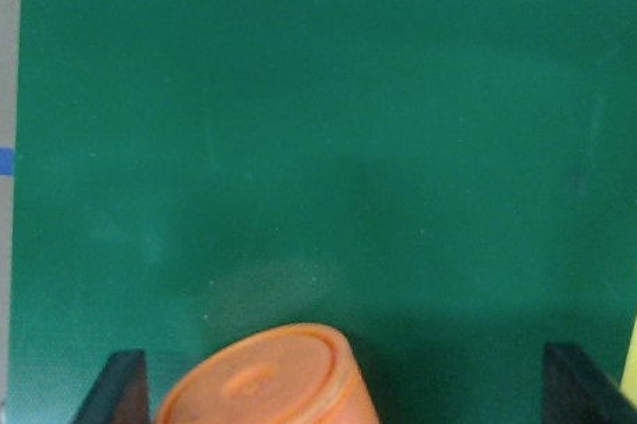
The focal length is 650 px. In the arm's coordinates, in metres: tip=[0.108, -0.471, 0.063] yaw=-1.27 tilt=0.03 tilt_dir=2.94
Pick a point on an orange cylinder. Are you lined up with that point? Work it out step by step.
Orange cylinder: at (282, 396)
Going straight down, the gripper lands at: (340, 361)
Error right in the picture ≈ -0.014 m
Error up in the picture ≈ 0.010 m, ignoring height (the point only appears below the landing spot because of the viewpoint)
Picture right, in the arm's axes = (cos(yaw), sin(yaw)) = (cos(-1.27), sin(-1.27)) = (0.296, -0.955)
Picture up, in the arm's axes = (-sin(yaw), cos(yaw)) = (0.955, 0.296)
Move = error right × picture right + error up × picture up = -0.014 × (0.296, -0.955) + 0.010 × (0.955, 0.296) = (0.005, 0.016) m
New position = tip + move = (0.108, -0.471) + (0.005, 0.016) = (0.113, -0.455) m
Distance to move = √(0.005² + 0.016²) = 0.017 m
Lined up (within 0.02 m)? 0.017 < 0.02, so yes
